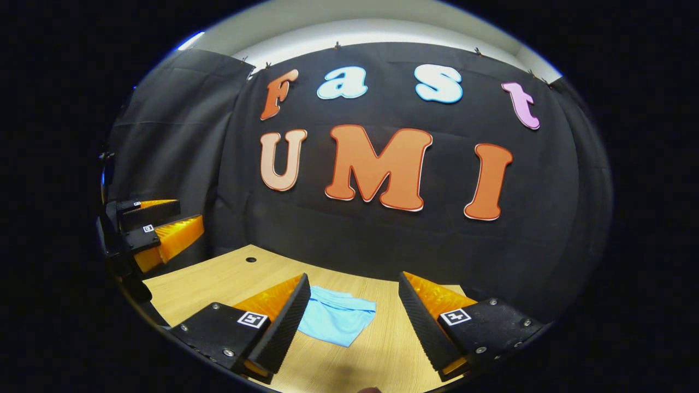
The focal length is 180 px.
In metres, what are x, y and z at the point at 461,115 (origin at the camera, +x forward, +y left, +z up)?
(0.436, -0.375, 0.326)

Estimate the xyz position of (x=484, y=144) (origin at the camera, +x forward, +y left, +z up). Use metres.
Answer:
(0.426, -0.446, 0.214)

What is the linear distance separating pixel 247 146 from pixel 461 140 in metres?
0.904

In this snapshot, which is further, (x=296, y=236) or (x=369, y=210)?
(x=296, y=236)

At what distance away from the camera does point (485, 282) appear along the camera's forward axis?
49.6cm

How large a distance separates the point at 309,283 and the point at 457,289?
1.910ft

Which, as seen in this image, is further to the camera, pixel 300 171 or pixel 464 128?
pixel 300 171

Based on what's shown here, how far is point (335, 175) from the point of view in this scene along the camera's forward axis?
0.598m

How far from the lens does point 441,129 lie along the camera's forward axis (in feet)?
1.541

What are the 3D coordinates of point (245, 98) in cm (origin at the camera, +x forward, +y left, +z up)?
(66.0, 56.9, 63.0)

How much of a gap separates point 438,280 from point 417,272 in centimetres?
11.0

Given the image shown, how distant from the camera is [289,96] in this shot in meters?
0.629

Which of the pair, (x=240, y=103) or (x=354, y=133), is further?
(x=240, y=103)

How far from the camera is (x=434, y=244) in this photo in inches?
21.40

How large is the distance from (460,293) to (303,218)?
72.2 centimetres

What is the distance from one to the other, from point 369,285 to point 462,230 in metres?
0.409

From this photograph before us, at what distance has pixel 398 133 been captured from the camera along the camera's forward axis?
51.3cm

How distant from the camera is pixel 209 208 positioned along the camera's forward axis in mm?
661

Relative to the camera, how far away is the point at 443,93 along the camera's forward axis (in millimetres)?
438

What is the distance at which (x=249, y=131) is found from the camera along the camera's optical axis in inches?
27.78

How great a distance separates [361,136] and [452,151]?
1.008 ft
